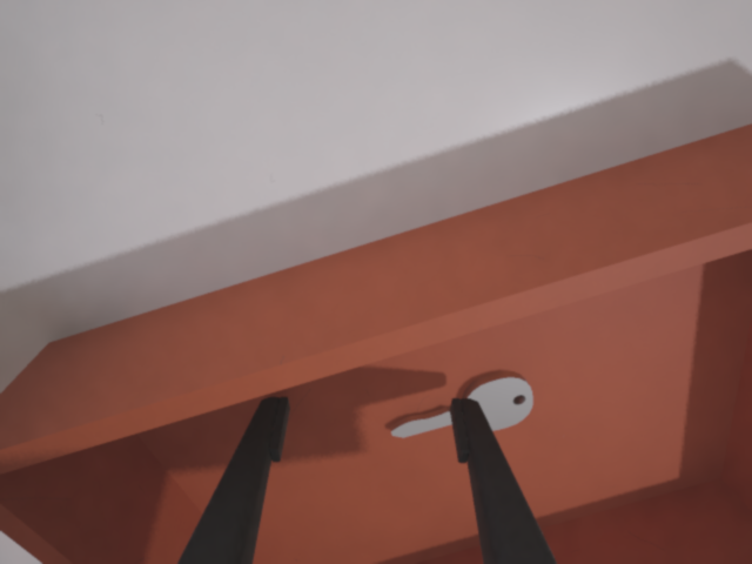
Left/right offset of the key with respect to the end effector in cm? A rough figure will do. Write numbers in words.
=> right four centimetres
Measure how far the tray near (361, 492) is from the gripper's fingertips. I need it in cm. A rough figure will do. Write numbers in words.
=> five centimetres
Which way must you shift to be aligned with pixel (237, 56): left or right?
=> left
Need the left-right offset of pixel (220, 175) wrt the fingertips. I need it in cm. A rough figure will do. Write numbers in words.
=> left three centimetres
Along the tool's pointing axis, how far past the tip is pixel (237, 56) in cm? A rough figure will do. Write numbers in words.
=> two centimetres
